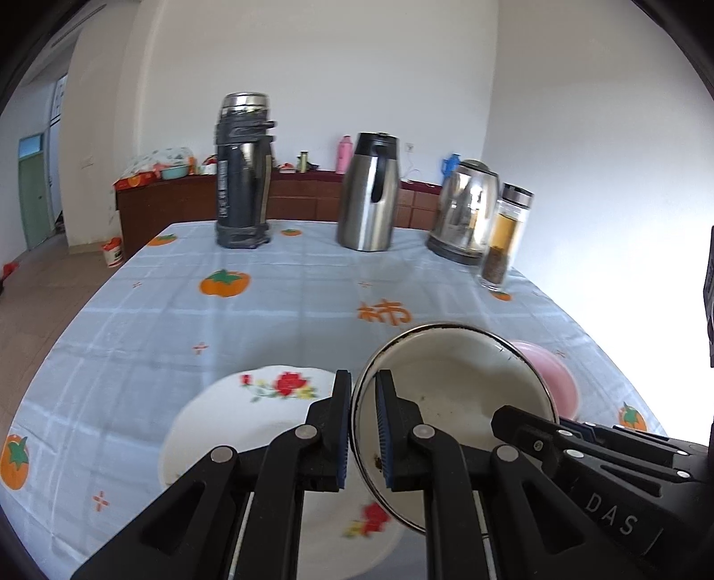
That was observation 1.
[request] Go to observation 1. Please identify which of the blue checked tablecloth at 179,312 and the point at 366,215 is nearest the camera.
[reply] The blue checked tablecloth at 179,312.
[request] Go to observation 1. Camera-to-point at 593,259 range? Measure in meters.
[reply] 1.27 meters.
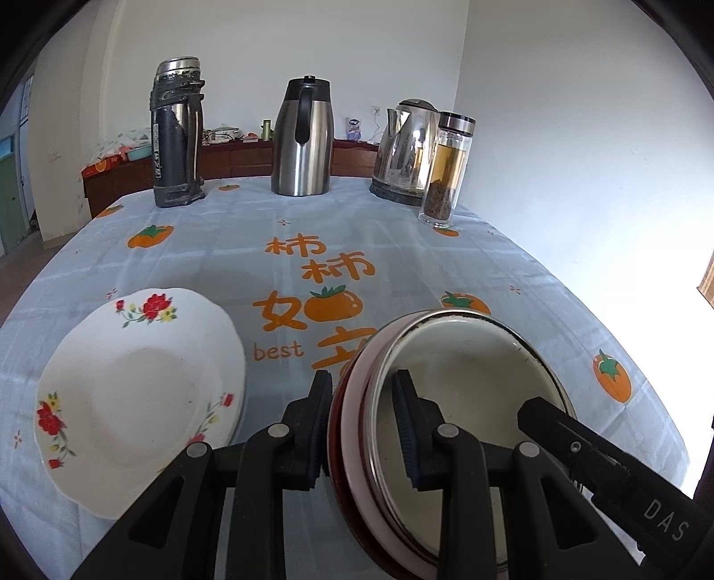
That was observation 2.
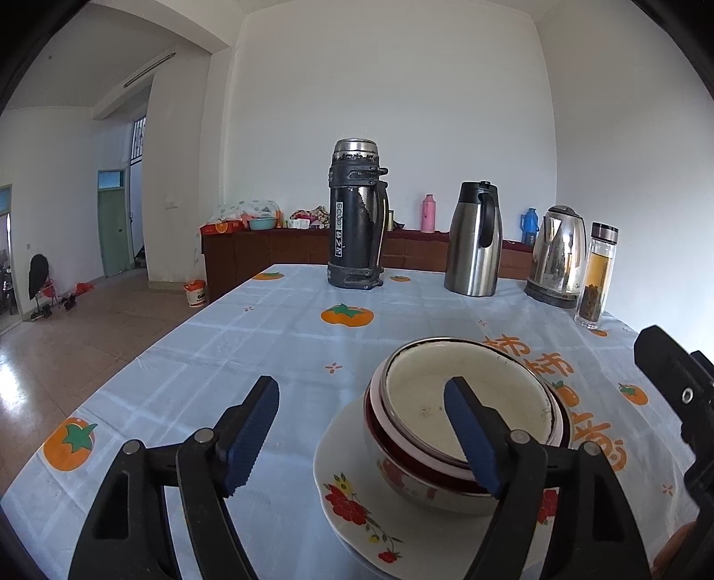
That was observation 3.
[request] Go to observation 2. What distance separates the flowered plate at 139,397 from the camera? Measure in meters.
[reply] 0.14 meters.
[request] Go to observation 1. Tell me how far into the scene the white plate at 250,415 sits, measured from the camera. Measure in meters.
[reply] 0.20 meters.
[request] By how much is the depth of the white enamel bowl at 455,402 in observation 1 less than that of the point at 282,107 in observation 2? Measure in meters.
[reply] 0.29 meters.
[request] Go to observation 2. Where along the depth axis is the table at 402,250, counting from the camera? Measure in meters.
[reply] 0.37 meters.
